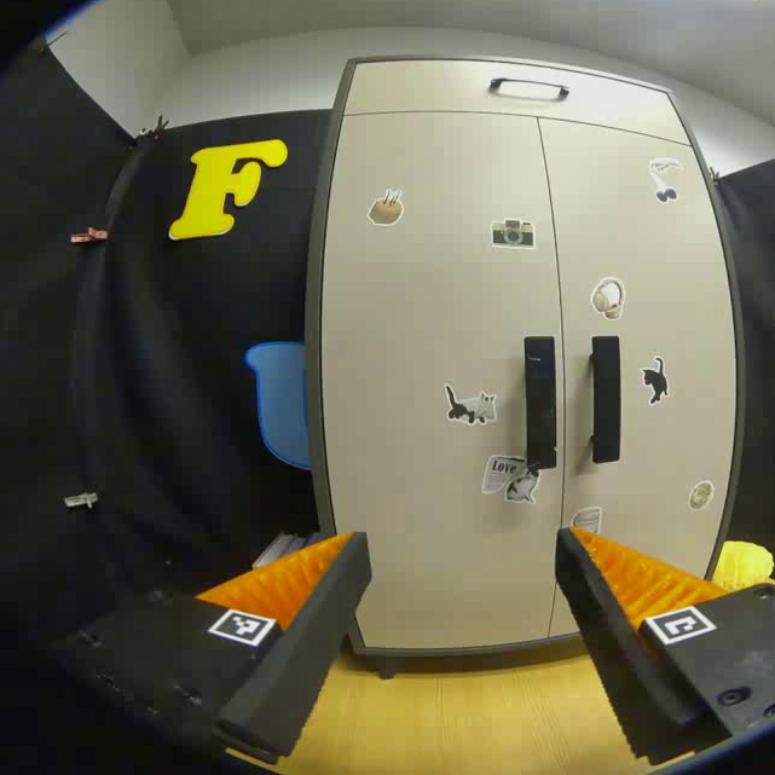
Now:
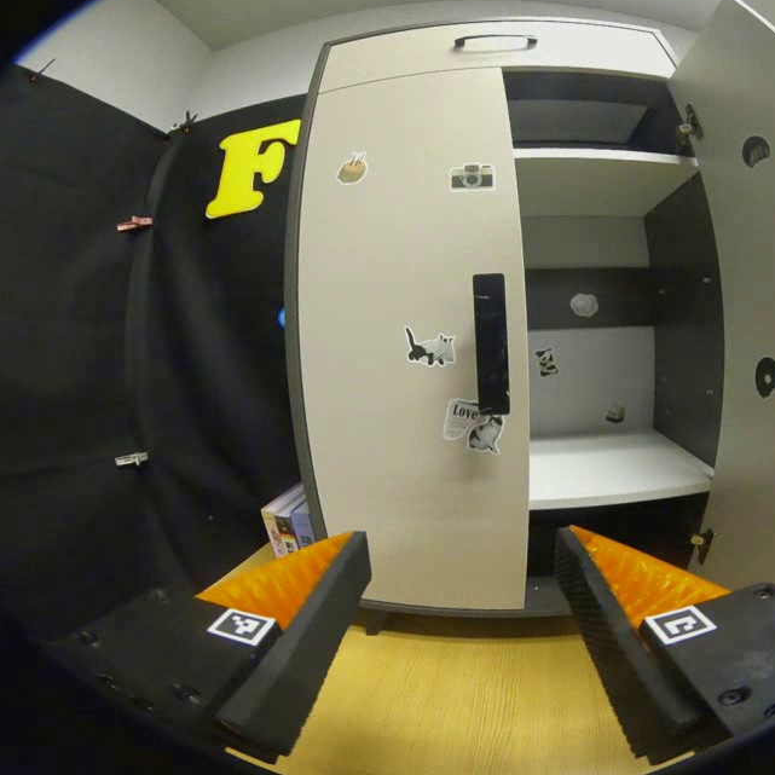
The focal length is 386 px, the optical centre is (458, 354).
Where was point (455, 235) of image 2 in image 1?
[495, 292]
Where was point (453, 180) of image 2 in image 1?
[495, 235]
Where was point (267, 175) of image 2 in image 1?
[240, 198]
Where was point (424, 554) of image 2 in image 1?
[447, 598]
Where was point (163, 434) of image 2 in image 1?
[114, 475]
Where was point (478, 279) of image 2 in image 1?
[529, 342]
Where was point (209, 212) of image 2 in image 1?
[173, 232]
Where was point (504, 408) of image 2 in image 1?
[550, 463]
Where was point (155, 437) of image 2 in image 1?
[104, 477]
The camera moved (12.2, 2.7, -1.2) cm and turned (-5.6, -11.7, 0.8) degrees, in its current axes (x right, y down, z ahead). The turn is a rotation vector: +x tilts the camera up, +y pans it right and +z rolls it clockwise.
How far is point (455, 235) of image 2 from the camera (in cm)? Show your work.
Match in image 1: (495, 292)
Lens distortion: too large to triangulate
Depth ≈ 38.8 cm
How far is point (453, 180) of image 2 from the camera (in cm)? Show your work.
Match in image 1: (495, 235)
Lens distortion: too large to triangulate
Depth ≈ 38.4 cm
